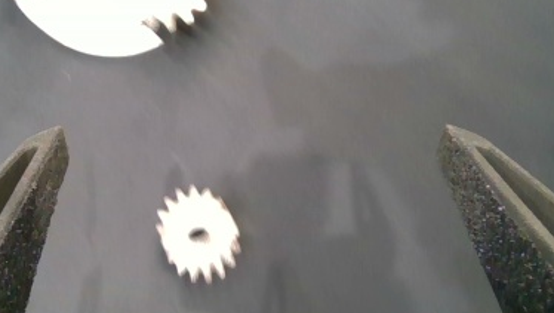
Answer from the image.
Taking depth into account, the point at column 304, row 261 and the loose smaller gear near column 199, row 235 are 6.2 centimetres apart.
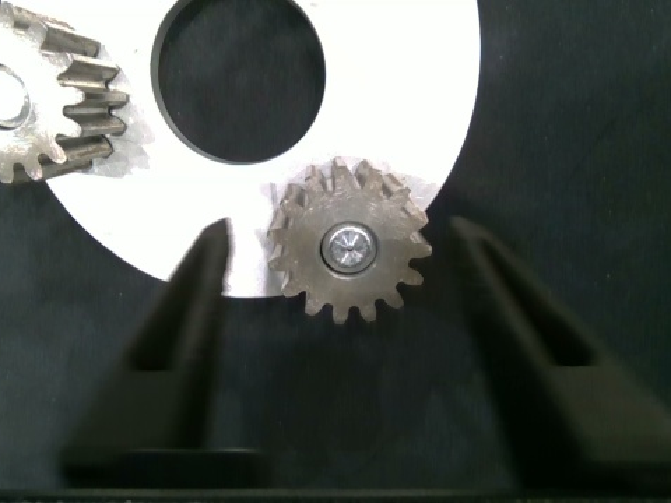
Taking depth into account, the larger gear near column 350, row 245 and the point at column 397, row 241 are 1.2 centimetres apart.
